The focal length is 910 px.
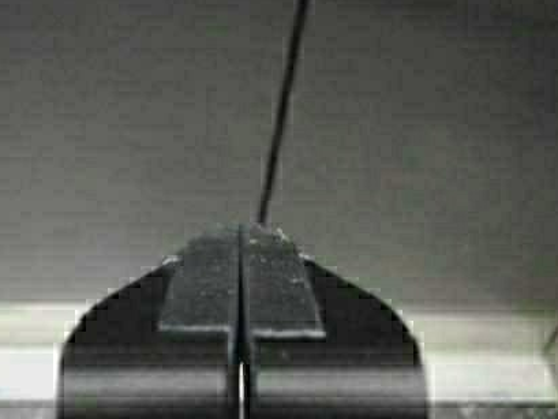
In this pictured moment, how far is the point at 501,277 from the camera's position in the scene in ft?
3.430

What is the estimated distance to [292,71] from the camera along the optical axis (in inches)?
31.39

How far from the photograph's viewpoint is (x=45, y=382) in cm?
106.6

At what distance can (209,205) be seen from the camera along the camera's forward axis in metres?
0.910

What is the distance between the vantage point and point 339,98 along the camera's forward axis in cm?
82.5

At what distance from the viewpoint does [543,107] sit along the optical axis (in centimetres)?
85.7

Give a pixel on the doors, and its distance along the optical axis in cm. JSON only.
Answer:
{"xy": [57, 67], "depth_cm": 76.7}

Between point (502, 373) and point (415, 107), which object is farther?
point (502, 373)

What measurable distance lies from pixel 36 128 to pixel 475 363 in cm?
65.5

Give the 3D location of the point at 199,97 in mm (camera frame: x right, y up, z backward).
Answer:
(-70, 100, -807)

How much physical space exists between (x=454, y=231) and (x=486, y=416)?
30.7 cm

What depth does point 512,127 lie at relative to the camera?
872mm

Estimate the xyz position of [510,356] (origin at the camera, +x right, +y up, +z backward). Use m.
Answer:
(0.296, -0.188, -1.169)

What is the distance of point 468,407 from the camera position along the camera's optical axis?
3.808 feet

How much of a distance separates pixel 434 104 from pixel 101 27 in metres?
0.309

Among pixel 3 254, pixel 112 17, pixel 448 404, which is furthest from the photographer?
pixel 448 404

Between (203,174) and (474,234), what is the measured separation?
0.307m

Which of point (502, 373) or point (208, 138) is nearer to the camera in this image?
point (208, 138)
